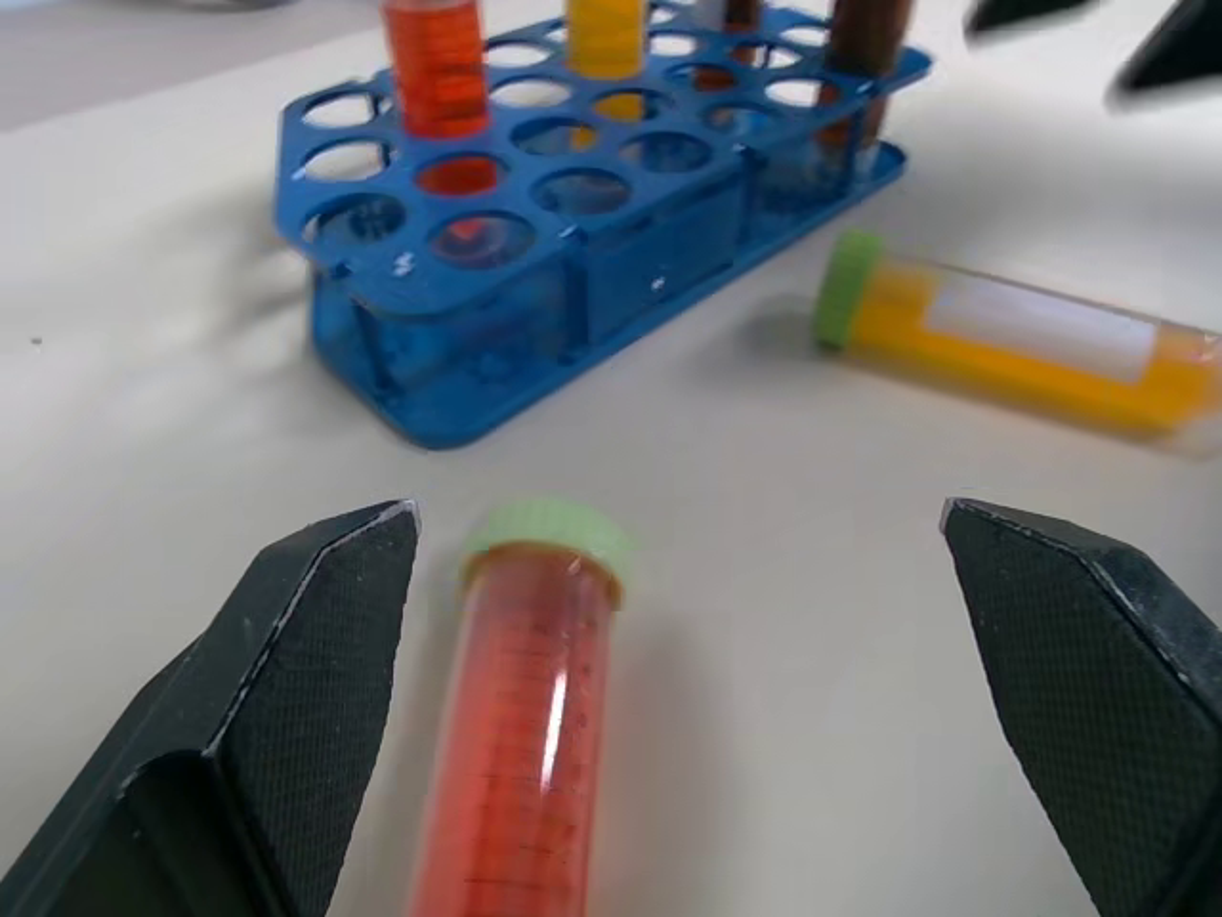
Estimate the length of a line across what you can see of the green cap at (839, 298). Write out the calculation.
Physical size ≈ 3.5 cm
Edges: (823, 342), (864, 231)
Apparent size = √((864 - 823)² + (342 - 231)²) = 118 px
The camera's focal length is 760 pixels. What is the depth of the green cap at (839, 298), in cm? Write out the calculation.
Depth = focal length × physical size / apparent size = 760 × 3.5 / 118 = 22.5 cm
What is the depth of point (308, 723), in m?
0.068
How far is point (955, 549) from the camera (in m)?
0.100
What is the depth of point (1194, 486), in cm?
19.3
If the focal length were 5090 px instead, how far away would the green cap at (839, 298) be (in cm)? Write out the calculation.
Depth = focal length × physical size / apparent size = 5090 × 3.5 / 118 = 151.0 cm
